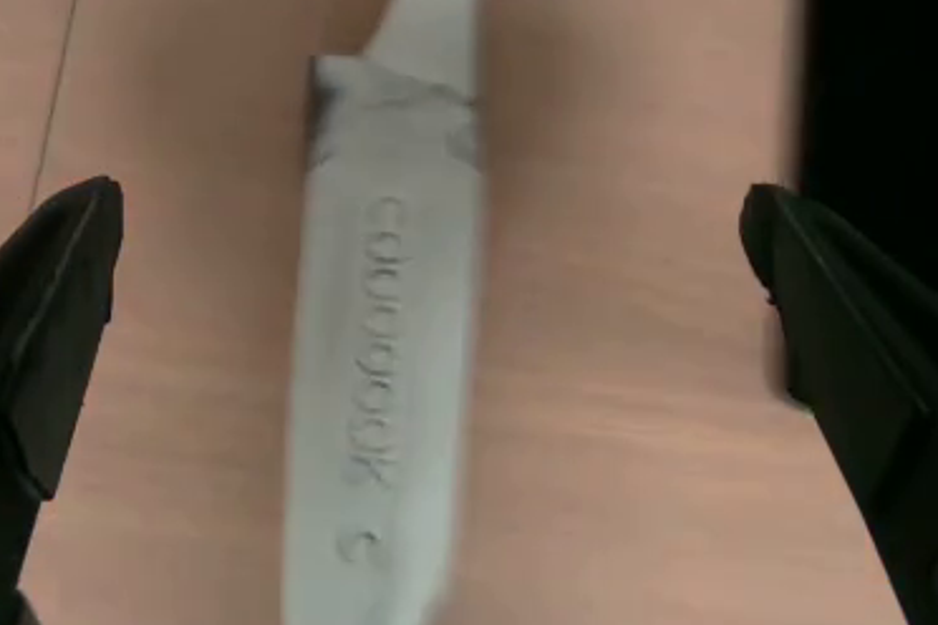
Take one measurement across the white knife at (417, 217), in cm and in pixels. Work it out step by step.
Real span ≈ 4.4 cm
Edges: (305, 210), (479, 222)
Apparent span = √((479 − 305)² + (222 − 210)²) = 174 px
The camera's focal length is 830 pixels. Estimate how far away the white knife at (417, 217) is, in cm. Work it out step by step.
Distance from the camera = focal length × real span ÷ apparent span = 830 × 4.4 ÷ 174 = 21.0 cm
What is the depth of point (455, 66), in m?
0.213
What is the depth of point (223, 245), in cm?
21.3
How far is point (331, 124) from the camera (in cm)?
21.1
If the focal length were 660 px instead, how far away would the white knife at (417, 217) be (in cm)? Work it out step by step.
Distance from the camera = focal length × real span ÷ apparent span = 660 × 4.4 ÷ 174 = 16.7 cm
